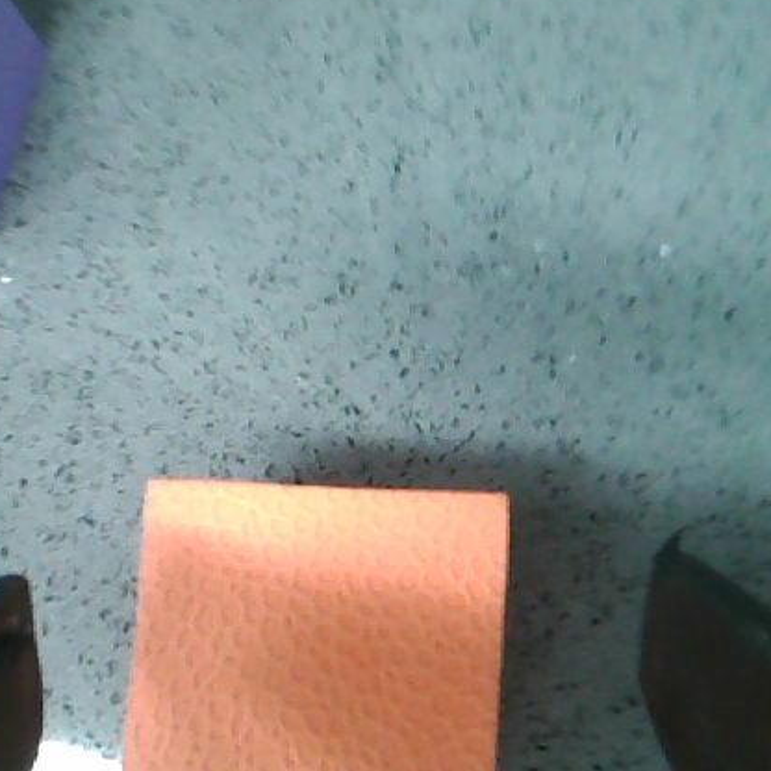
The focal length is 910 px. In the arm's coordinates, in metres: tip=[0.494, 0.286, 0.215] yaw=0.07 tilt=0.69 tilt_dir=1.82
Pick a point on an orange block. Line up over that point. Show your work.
Orange block: at (315, 703)
Where the gripper would land: (371, 638)
Error right in the image: about -0.009 m
Error up in the image: about -0.009 m
Image right, in the arm's axes = (cos(yaw), sin(yaw)) = (cos(0.07), sin(0.07)) = (0.998, 0.070)
Image up, in the arm's axes = (-sin(yaw), cos(yaw)) = (-0.070, 0.998)
Move = error right * image right + error up * image up = -0.009 * (0.998, 0.070) + (-0.009) * (-0.070, 0.998) = (-0.008, -0.010) m
Goal = tip + move = (0.494, 0.286) + (-0.008, -0.010) = (0.486, 0.276) m
Length of the move = sqrt((-0.008)^2 + (-0.010)^2) = 0.013 m
Already lined up (within 0.02 m)? 0.013 < 0.02, so yes
